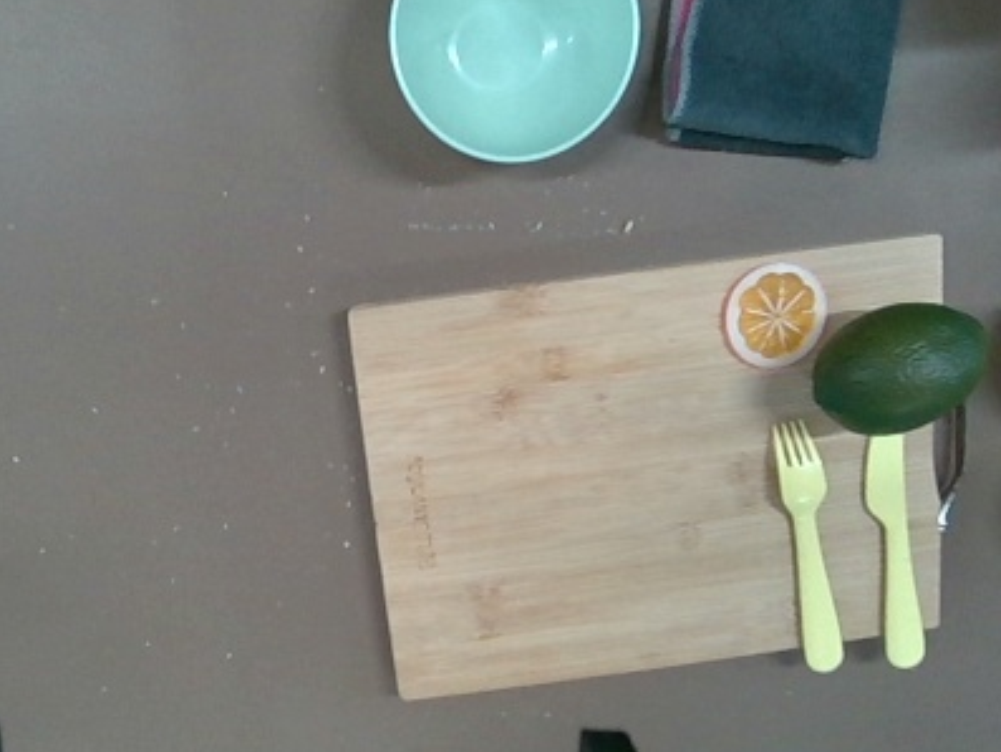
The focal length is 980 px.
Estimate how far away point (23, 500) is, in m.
0.566
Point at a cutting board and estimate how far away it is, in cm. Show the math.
Location: (578, 513)
Endpoints: (643, 271), (689, 662)
Apparent size = sqrt((689 - 643)^2 + (662 - 271)^2) = 394 px
Actual size: about 23.6 cm
Distance from the camera = focal length * actual size / apparent size = 980 * 23.6 / 394 = 58.7 cm
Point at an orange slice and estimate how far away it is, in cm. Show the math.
Location: (775, 311)
Endpoints: (775, 263), (775, 367)
Apparent size = 367 - 263 = 104 px
Actual size: about 5.7 cm
Distance from the camera = focal length * actual size / apparent size = 980 * 5.7 / 104 = 53.7 cm
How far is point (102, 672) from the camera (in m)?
0.591
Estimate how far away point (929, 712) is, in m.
0.607
